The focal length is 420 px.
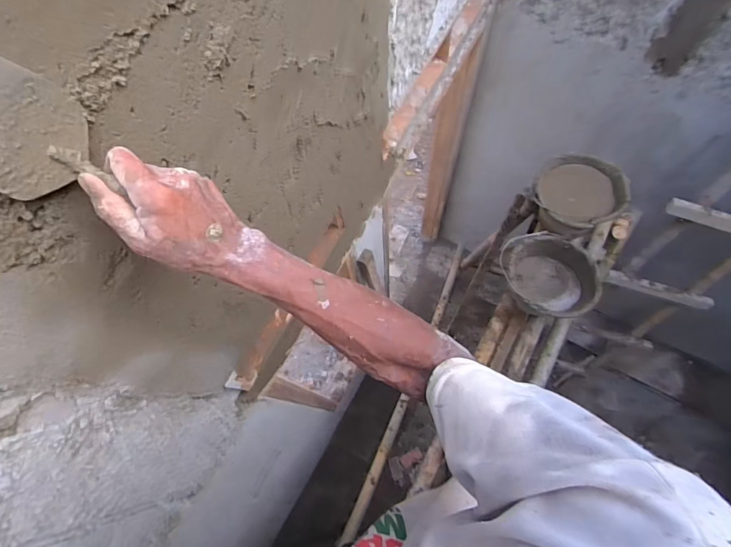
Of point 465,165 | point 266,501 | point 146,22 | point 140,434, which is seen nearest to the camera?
point 146,22

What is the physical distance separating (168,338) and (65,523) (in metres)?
0.312

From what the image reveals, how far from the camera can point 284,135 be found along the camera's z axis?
0.669 m

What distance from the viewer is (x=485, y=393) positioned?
338 millimetres

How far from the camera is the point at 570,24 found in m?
1.570

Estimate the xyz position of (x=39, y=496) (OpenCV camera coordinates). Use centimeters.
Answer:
(-41.5, 28.6, 55.5)

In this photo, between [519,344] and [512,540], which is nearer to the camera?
[512,540]

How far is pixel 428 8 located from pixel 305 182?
611mm

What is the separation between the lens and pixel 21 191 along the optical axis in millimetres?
333

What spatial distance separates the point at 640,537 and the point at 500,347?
1.418 m

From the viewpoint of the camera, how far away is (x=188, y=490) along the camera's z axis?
1.022 m

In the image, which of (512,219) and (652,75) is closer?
(652,75)

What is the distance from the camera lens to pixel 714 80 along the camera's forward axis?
1468 millimetres

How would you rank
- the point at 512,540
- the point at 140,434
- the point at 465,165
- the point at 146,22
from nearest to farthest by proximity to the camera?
the point at 512,540 → the point at 146,22 → the point at 140,434 → the point at 465,165

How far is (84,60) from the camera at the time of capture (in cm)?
34.1

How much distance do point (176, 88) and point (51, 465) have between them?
0.491 metres

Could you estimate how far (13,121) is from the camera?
1.024 ft

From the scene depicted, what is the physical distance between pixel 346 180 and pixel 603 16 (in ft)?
4.099

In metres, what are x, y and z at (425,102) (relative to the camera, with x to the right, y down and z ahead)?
(0.209, -0.579, 1.397)

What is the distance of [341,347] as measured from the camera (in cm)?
42.6

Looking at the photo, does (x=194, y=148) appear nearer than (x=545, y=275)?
Yes

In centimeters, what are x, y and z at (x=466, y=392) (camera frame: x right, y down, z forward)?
(8.7, 10.1, 35.0)

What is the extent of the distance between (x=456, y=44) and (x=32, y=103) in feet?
4.625
